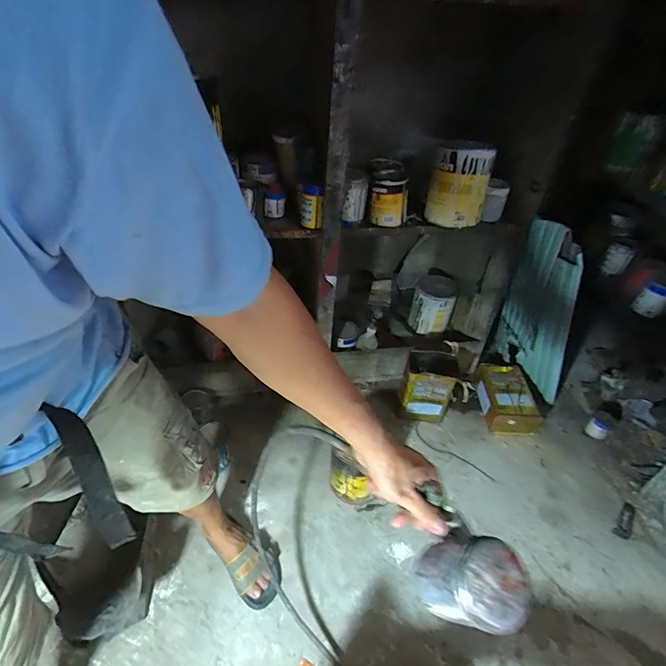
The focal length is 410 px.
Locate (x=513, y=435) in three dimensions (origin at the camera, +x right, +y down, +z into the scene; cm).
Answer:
(62.7, 35.5, 143.9)

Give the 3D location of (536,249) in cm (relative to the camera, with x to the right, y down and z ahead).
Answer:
(59.3, -24.5, 120.8)

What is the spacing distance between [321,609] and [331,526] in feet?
0.678

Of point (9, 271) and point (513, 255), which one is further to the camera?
point (513, 255)

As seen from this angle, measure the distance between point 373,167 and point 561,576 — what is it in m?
1.280

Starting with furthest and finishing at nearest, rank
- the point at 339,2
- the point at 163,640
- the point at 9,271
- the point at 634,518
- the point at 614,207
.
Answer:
the point at 614,207 > the point at 634,518 > the point at 163,640 > the point at 339,2 > the point at 9,271

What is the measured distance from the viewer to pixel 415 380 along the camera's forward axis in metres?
1.335

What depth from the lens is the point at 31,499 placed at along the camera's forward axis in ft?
1.670

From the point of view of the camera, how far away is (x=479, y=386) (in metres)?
1.513

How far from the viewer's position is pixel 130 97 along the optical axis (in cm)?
18.2

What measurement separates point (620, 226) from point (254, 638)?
6.027ft

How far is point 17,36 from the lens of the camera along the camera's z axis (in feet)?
0.472

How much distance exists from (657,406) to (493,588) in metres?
1.555

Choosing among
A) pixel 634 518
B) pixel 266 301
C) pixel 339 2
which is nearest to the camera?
pixel 266 301

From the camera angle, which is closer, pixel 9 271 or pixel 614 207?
pixel 9 271

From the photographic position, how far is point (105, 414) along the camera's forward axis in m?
0.538

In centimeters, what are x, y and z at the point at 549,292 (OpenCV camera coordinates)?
(66.8, -12.6, 128.3)

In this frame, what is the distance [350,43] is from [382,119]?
0.449 metres

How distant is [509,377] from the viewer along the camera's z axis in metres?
1.524

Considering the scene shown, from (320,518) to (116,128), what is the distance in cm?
119.3

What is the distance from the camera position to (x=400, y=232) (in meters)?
1.203

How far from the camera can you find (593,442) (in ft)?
4.782

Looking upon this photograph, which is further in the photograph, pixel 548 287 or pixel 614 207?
pixel 614 207
